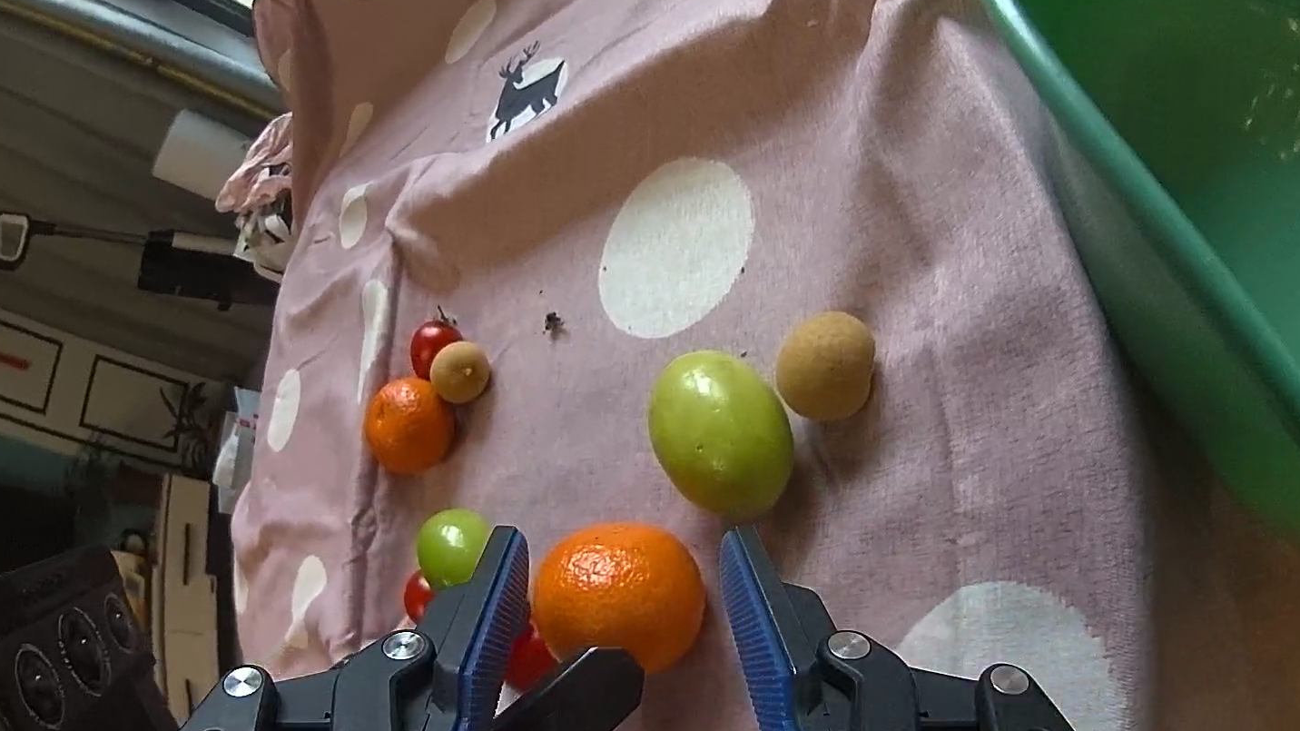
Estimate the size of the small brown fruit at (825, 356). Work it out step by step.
Actual span ≈ 2.7 cm
Opposite edges: (825, 311), (825, 422)
Span in pixels = 422 - 311 = 111 px
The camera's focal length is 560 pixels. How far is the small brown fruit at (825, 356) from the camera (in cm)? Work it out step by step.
Depth = focal length * actual span / span in pixels = 560 * 2.7 / 111 = 13.6 cm
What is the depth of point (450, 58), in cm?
39.6
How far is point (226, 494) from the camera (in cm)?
87.0
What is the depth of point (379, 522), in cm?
24.1
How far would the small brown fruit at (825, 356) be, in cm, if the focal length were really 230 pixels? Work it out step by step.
Depth = focal length * actual span / span in pixels = 230 * 2.7 / 111 = 5.6 cm
